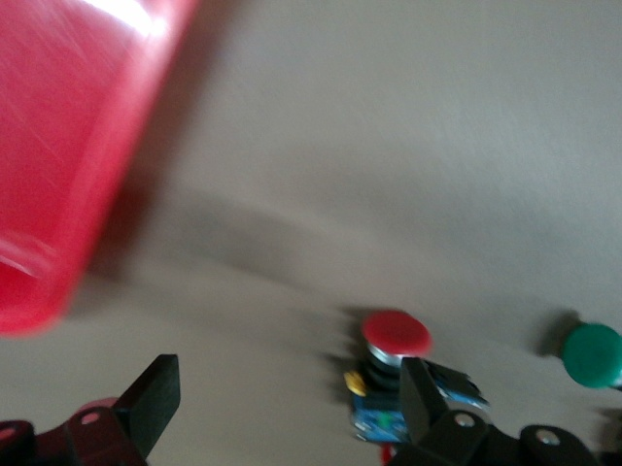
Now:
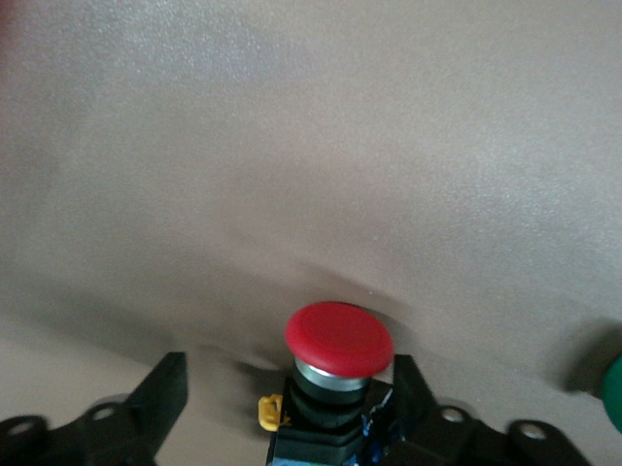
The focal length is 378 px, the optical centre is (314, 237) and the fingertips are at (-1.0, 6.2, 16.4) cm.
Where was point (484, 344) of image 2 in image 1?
[484, 329]
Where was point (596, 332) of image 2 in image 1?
[556, 317]
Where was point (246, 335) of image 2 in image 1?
[330, 335]
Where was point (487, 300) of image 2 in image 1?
[485, 301]
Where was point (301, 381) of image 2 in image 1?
[376, 361]
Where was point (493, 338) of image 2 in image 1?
[490, 325]
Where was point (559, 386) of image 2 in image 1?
[534, 353]
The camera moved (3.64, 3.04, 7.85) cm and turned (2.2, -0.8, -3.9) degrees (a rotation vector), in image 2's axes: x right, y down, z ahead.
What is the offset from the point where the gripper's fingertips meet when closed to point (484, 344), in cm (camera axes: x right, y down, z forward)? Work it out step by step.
In image 1: (484, 329)
Lens distortion: small
Without the rotation = (484, 329) rotated by (-2.2, 0.8, 3.9) degrees = (485, 357)
Parallax in y = 357 - 344 = 13 px
Pixels from centre = 357 - 237 = 120 px
Depth = (focal length * move down - pixels from centre * move ahead) / parallax = (378 * 3.04 - 120 * 7.85) / 13 = (1149.12 - 942) / 13 = 207.12 / 13 = 15.9 cm
Right of the camera = (x - centre x) * depth / focal length = (484 - 314) * 15.9 / 378 = 7.2 cm
Down from the camera = (y - centre y) * depth / focal length = (344 - 237) * 15.9 / 378 = 4.5 cm
Offset = (right, down, depth) - fingertips = (7.2, 4.5, 15.9) - (-1.0, 6.2, 16.4) = (8.2, -1.7, -0.5) cm
Would closing now pinch that exact spot? no
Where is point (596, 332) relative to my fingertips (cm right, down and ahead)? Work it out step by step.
In image 1: (556, 317)
Lens distortion: small
Without the rotation = (556, 317) rotated by (-2.2, 0.8, 3.9) degrees = (559, 350)
Parallax in x = 559 - 596 = -37 px
Pixels from centre = 559 - 314 = 245 px
Depth = (focal length * move right - pixels from centre * move ahead) / parallax = (378 * 3.64 - 245 * 7.85) / (-37) = (1375.92 - 1923.25) / (-37) = -547.33 / (-37) = 14.8 cm
Right of the camera = (x - centre x) * depth / focal length = (596 - 314) * 14.8 / 378 = 11.0 cm
Down from the camera = (y - centre y) * depth / focal length = (332 - 237) * 14.8 / 378 = 3.7 cm
Offset = (right, down, depth) - fingertips = (11.0, 3.7, 14.8) - (-1.0, 6.2, 16.4) = (12.0, -2.5, -1.6) cm
Would closing now pinch that exact spot? no
